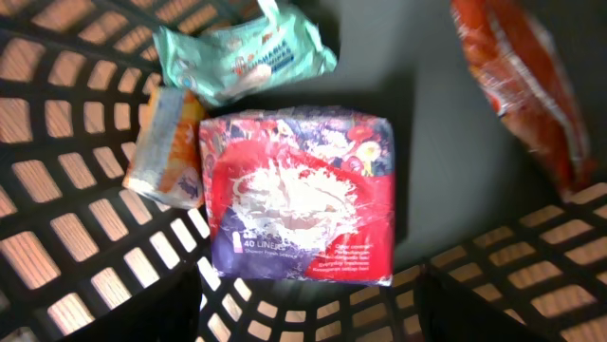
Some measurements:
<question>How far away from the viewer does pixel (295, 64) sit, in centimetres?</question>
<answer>20.9 centimeters or so.</answer>
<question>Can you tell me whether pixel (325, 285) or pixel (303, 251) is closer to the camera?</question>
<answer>It's pixel (303, 251).</answer>
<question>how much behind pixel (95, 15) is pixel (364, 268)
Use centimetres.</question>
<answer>Roughly 6.2 centimeters.</answer>
